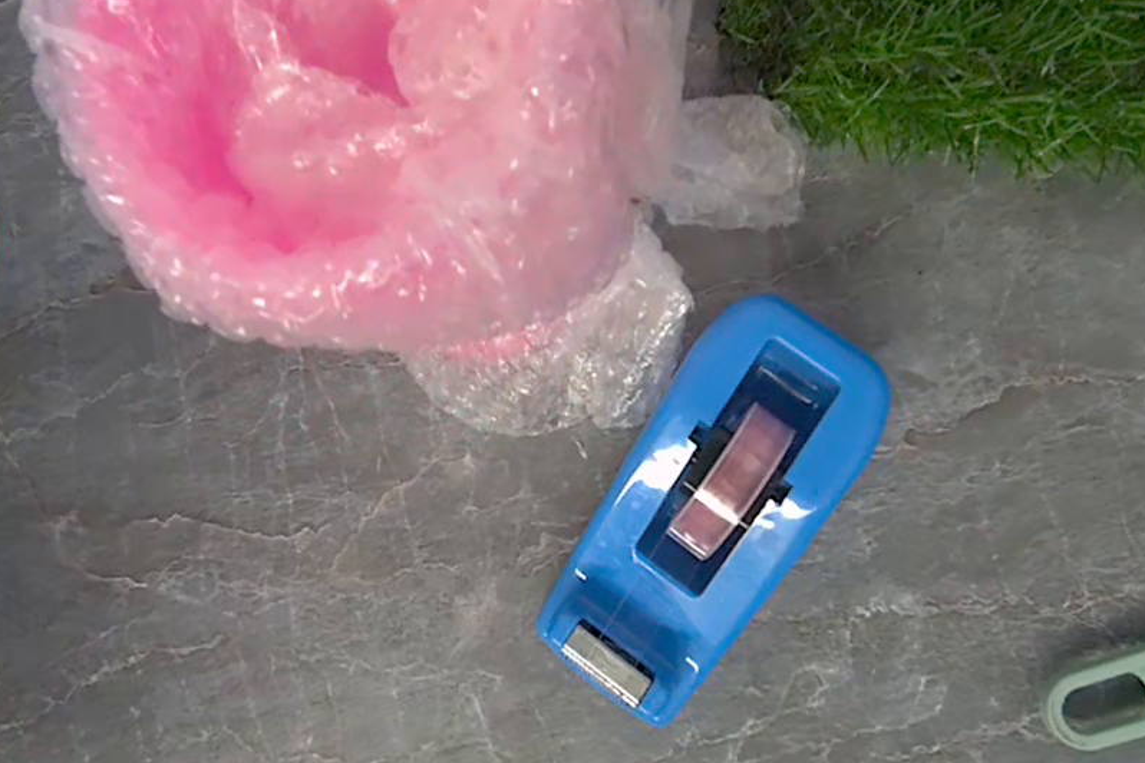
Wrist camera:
Question: I need the width of the blue tape dispenser. No need to be exact. Reply in plain English.
Answer: Width-wise, the blue tape dispenser comes in at 52 mm.

Question: The blue tape dispenser — real length? No need to be exact. Reply in plain English.
Answer: In real life, the blue tape dispenser is about 109 mm long.

